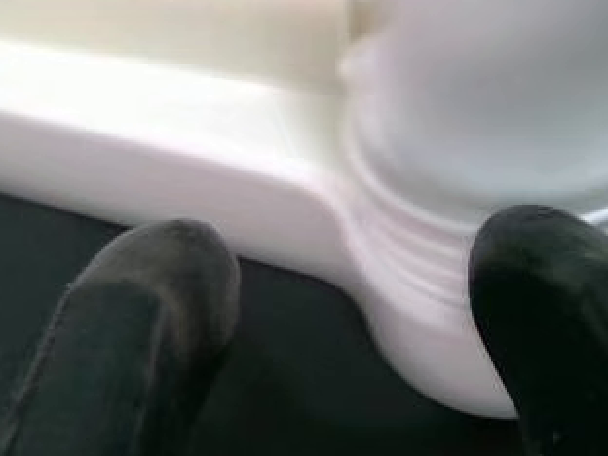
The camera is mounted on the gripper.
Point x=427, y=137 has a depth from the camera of 0.10 m.
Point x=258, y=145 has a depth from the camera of 0.14 m.
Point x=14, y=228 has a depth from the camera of 0.17 m.
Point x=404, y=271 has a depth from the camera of 0.12 m.
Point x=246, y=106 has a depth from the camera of 0.15 m.
